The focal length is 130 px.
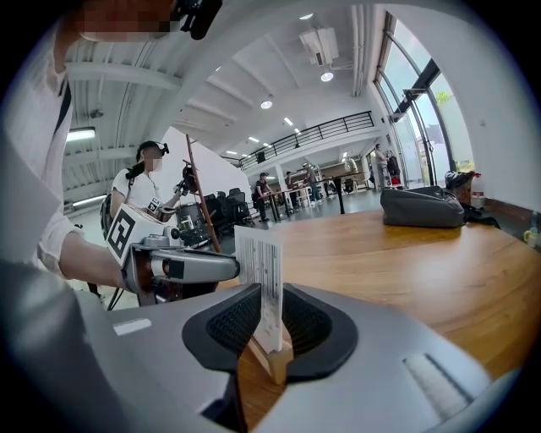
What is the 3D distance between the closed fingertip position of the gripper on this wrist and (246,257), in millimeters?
35

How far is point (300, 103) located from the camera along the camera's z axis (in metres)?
4.212

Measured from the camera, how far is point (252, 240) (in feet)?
0.410

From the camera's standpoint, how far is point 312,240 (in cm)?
47.3

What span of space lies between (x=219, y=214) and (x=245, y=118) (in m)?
4.656

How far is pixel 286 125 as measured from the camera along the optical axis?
529.2cm

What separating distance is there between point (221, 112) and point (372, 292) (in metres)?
6.281

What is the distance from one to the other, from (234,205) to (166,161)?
1.895 m

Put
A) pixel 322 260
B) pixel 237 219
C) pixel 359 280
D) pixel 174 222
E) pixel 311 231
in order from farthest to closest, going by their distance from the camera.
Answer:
1. pixel 237 219
2. pixel 174 222
3. pixel 311 231
4. pixel 322 260
5. pixel 359 280

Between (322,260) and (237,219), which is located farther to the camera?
(237,219)

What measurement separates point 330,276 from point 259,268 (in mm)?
213

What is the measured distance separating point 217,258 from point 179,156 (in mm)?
3630

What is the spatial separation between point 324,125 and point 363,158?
8.657ft

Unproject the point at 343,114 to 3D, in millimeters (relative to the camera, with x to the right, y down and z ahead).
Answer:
(3241, -4646, 4290)

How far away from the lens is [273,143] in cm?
622.6

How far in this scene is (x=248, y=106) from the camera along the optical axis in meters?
4.190

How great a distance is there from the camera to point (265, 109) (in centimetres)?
442.6

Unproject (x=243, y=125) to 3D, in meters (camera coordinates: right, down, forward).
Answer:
(-1.268, -4.276, 5.026)

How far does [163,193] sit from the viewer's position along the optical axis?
6.833 ft

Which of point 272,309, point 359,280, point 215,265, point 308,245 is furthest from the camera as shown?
point 308,245

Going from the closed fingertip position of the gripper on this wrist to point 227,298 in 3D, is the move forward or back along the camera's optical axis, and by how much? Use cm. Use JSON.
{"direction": "back", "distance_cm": 3.5}

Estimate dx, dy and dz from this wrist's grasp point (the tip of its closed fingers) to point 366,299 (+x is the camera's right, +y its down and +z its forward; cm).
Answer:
(16.8, 8.3, 5.7)

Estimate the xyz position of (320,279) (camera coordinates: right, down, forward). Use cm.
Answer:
(11.0, 13.3, 25.5)

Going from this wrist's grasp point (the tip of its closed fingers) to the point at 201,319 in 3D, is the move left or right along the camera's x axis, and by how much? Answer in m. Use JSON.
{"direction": "left", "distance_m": 0.027}

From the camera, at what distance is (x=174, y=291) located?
14.7 cm

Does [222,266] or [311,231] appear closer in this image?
[222,266]
